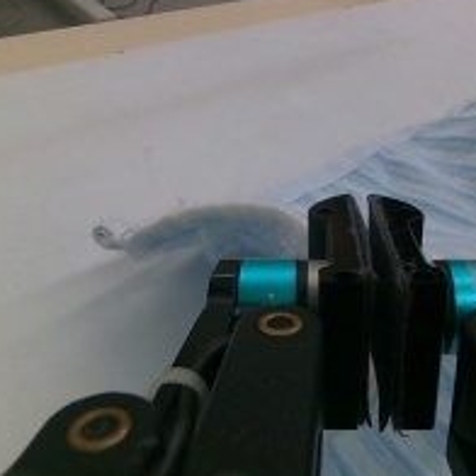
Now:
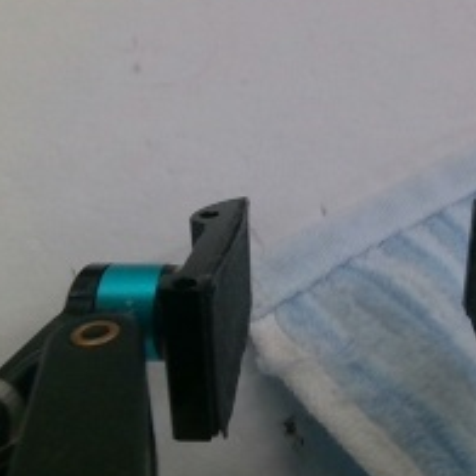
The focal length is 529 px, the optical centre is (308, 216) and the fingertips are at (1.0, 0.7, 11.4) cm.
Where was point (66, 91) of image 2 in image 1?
[55, 268]
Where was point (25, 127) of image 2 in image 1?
[28, 303]
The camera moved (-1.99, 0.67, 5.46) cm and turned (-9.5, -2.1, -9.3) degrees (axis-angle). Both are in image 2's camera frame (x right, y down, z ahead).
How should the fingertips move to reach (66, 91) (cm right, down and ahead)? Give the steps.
In image 1: (55, 268)
Lens distortion: small
Without the rotation = (55, 268) rotated by (9.5, 2.1, 9.3) degrees = (80, 141)
Parallax in y = 141 - 91 = 50 px
Pixels from centre = 141 - 216 = -75 px
Depth = (focal length * move down - pixels from centre * move ahead) / parallax = (529 * 0.67 - (-75) * 5.46) / 50 = (354.43 - (-409.5)) / 50 = 763.93 / 50 = 15.3 cm
Right of the camera = (x - centre x) * depth / focal length = (66 - 308) * 15.3 / 529 = -7.0 cm
Down from the camera = (y - centre y) * depth / focal length = (91 - 216) * 15.3 / 529 = -3.6 cm
From the fingertips = (right, down, depth) - fingertips = (-7.0, -3.6, 15.3) - (1.0, 0.7, 11.4) = (-8.0, -4.3, 3.9) cm
Would the fingertips close on that exact spot? no
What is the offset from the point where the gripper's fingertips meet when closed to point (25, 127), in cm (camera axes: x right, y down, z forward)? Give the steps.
In image 1: (28, 303)
Lens distortion: small
Without the rotation = (28, 303) rotated by (9.5, 2.1, 9.3) degrees = (51, 171)
Parallax in y = 171 - 127 = 44 px
Pixels from centre = 171 - 216 = -45 px
Depth = (focal length * move down - pixels from centre * move ahead) / parallax = (529 * 0.67 - (-45) * 5.46) / 44 = (354.43 - (-245.7)) / 44 = 600.13 / 44 = 13.6 cm
Right of the camera = (x - centre x) * depth / focal length = (25 - 308) * 13.6 / 529 = -7.3 cm
Down from the camera = (y - centre y) * depth / focal length = (127 - 216) * 13.6 / 529 = -2.3 cm
From the fingertips = (right, down, depth) - fingertips = (-7.3, -2.3, 13.6) - (1.0, 0.7, 11.4) = (-8.3, -3.0, 2.2) cm
Would the fingertips close on that exact spot? no
